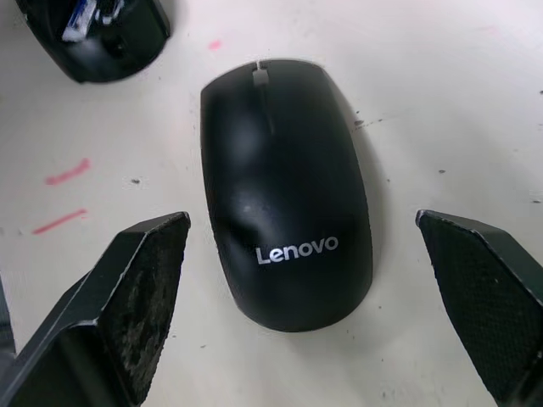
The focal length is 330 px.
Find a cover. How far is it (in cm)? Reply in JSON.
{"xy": [285, 191], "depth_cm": 11.7}
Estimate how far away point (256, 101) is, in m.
0.134
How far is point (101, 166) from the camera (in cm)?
15.7
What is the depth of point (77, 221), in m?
0.147
